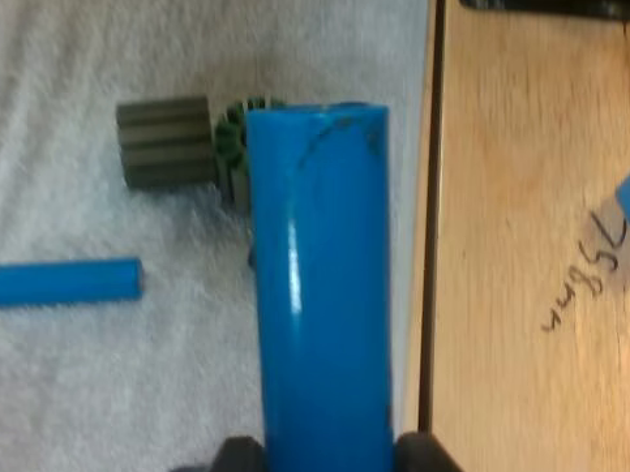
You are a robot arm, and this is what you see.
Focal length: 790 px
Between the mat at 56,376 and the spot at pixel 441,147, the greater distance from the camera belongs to the spot at pixel 441,147.
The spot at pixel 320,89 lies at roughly 395 millimeters from the camera.
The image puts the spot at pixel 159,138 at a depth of 341 millimeters.
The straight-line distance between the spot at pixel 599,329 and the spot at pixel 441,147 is 110 millimeters.
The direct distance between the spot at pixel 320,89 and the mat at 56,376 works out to 184 millimeters.
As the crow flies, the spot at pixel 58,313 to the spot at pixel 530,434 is 206 millimeters.
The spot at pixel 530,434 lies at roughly 331 millimeters from the camera.
